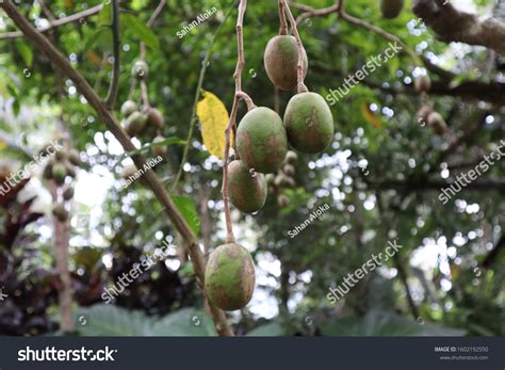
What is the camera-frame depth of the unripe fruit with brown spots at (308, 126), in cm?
58.9
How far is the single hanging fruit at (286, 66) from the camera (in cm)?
66.8
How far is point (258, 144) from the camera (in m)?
0.581
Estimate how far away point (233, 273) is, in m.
0.577
